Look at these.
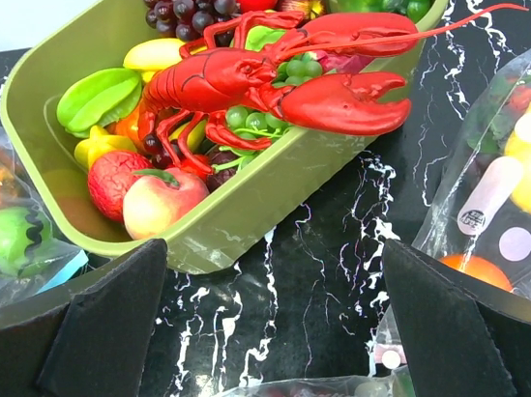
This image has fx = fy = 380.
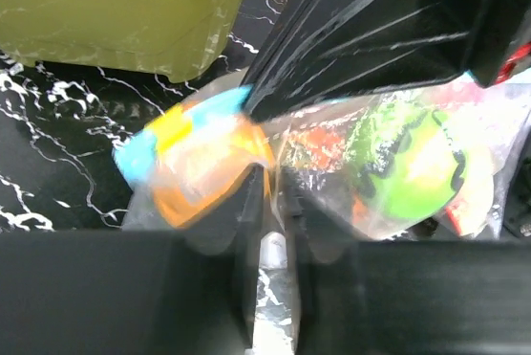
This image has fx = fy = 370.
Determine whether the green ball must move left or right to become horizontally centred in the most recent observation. Left.
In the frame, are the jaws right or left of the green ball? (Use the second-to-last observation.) Right.
